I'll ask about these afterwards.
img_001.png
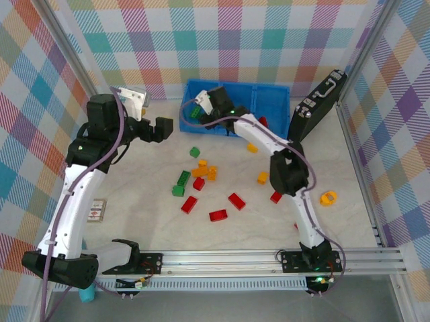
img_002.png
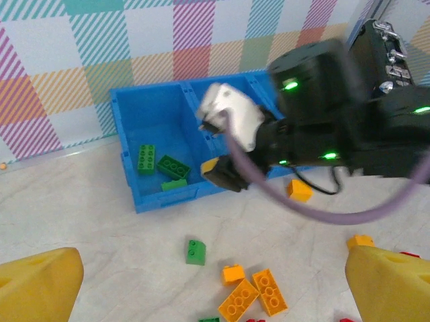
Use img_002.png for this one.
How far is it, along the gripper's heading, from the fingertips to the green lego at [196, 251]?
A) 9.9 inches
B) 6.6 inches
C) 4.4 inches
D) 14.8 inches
A
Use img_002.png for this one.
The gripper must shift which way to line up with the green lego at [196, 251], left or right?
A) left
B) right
A
